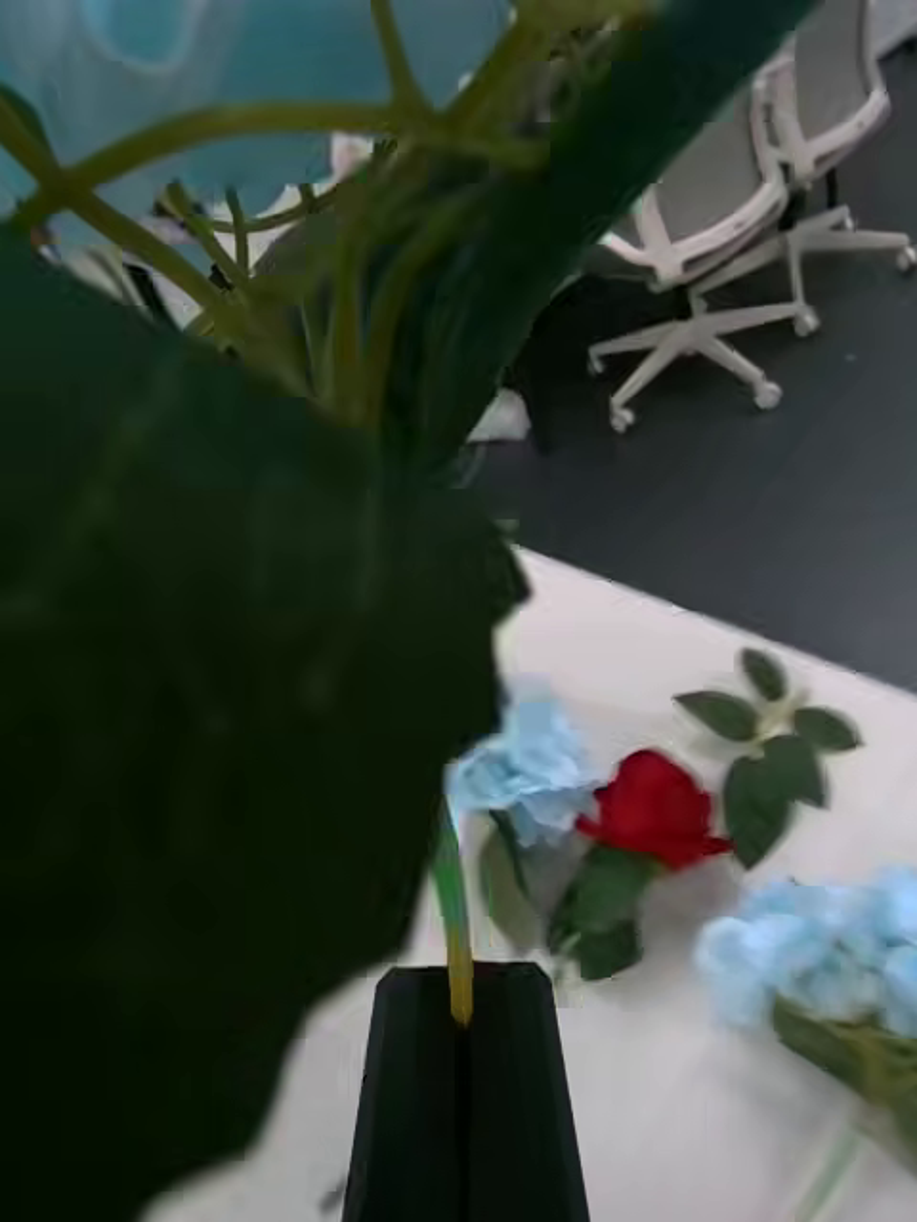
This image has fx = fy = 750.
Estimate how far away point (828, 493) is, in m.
1.723
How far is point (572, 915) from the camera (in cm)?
43.3
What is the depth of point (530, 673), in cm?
63.1
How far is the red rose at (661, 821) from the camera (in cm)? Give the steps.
True size ≈ 6.9 cm
Opposite edges: (610, 784), (709, 855)
Apparent size = √((709 − 610)² + (855 − 784)²) = 122 px
Distance from the camera = focal length × true size ÷ apparent size = 750 × 6.9 ÷ 122 = 42.4 cm
